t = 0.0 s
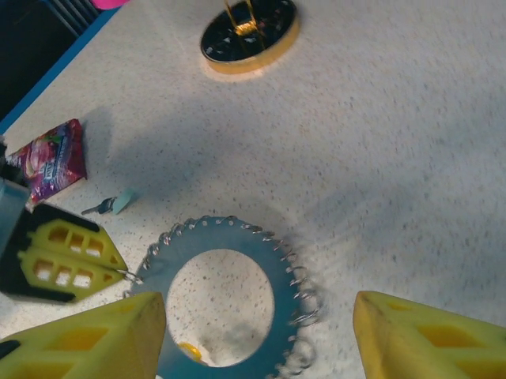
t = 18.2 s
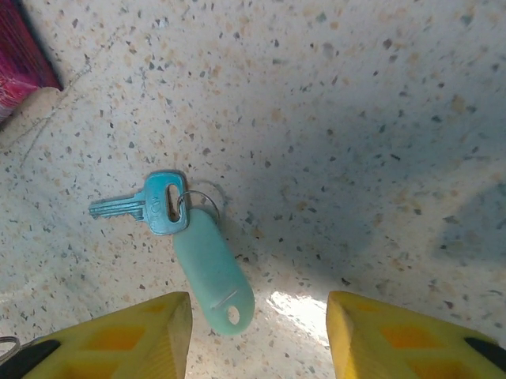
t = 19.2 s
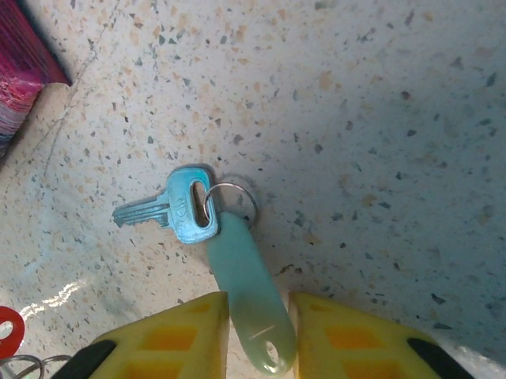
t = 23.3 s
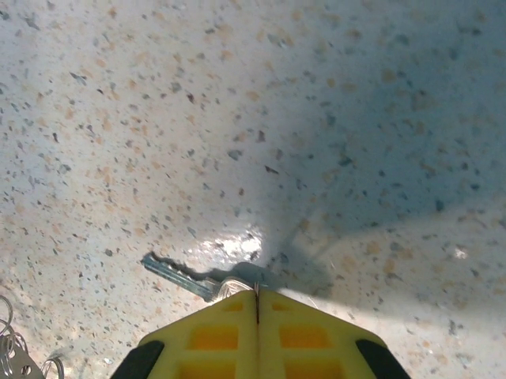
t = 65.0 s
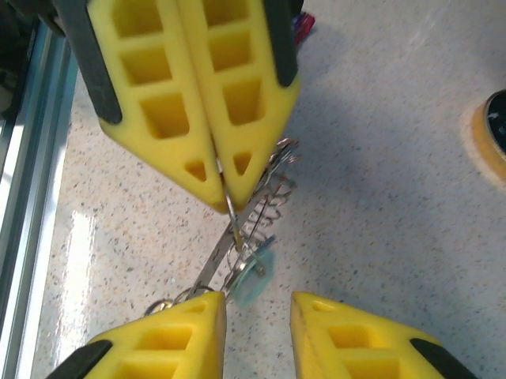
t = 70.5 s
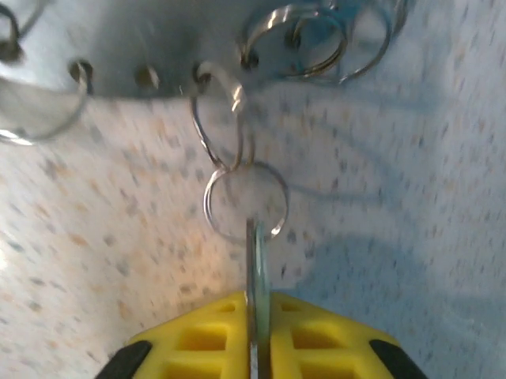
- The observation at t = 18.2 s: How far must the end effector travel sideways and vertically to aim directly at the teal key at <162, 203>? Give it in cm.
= left: 3.7, then up: 1.5
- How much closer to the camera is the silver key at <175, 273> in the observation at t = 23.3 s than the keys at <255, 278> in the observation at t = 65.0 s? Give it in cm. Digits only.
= 14.5
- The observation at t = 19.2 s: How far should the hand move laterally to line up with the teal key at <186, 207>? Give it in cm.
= left: 2.4
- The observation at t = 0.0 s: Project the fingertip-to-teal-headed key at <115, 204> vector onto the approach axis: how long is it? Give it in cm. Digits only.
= 28.6
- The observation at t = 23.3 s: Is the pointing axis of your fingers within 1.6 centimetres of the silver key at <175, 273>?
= No
